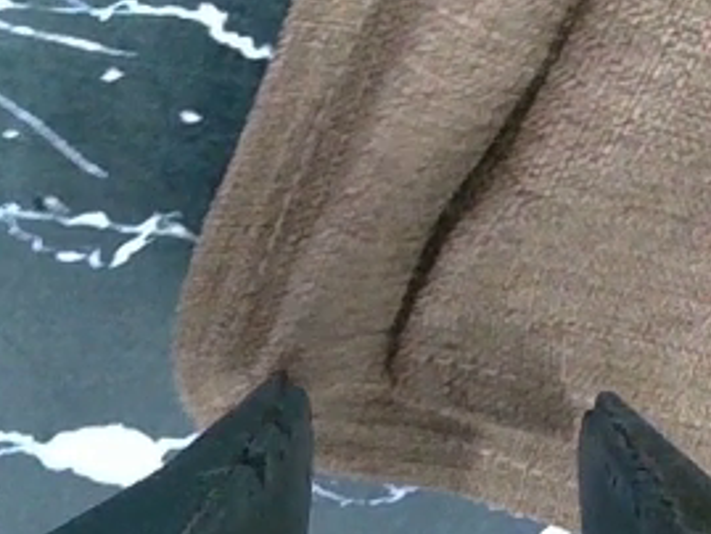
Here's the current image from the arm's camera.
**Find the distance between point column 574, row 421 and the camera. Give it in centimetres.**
That's 17.4cm.

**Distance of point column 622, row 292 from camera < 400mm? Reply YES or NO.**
YES.

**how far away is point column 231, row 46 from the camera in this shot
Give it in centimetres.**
Around 15.2cm.

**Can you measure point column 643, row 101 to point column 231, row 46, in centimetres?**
5.5cm

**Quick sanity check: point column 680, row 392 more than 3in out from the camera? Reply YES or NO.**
YES.

